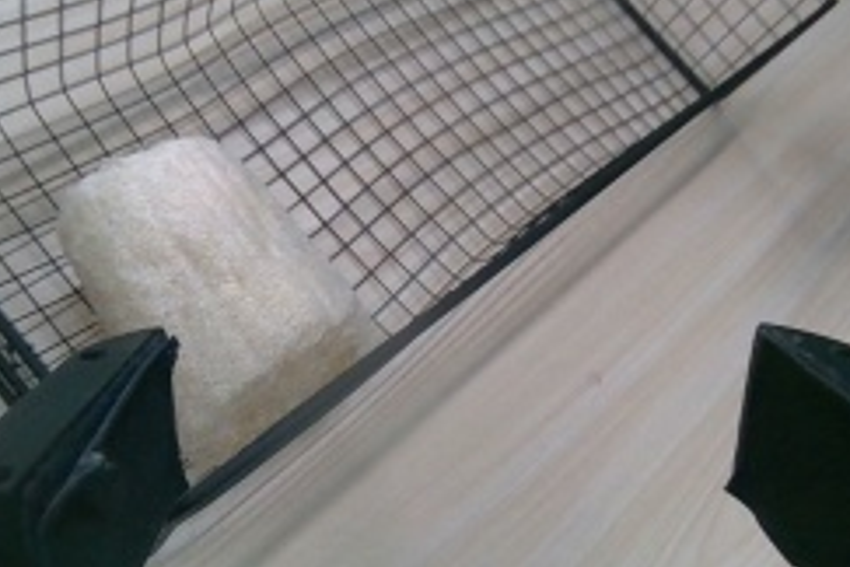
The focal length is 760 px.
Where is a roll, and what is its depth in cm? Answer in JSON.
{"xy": [211, 295], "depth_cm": 19.1}
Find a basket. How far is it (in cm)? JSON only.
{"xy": [624, 22], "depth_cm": 40.6}
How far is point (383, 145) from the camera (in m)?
0.312
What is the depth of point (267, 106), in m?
0.298
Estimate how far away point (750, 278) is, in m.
0.362
